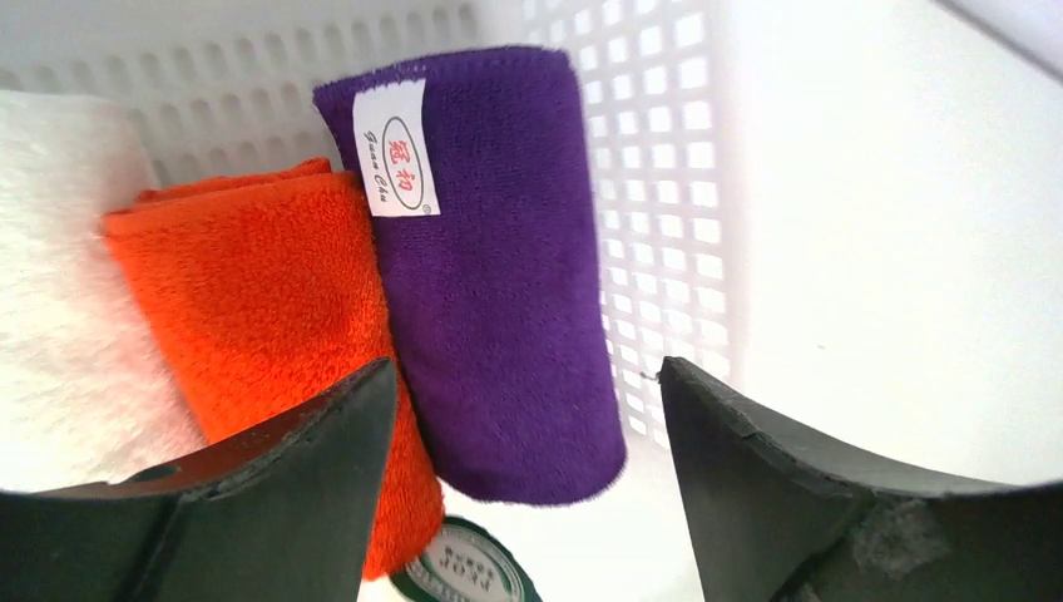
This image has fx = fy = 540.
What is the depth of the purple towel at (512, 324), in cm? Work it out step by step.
Real span: about 14.3 cm
Edges: (435, 57), (564, 504)
Span in the image = sqrt((564 - 435)^2 + (504 - 57)^2) = 465 px
Depth = focal length * real span / span in the image = 540 * 14.3 / 465 = 16.6 cm
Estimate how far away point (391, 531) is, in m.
0.17
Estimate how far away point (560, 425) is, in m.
0.17
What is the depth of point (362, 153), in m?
0.15
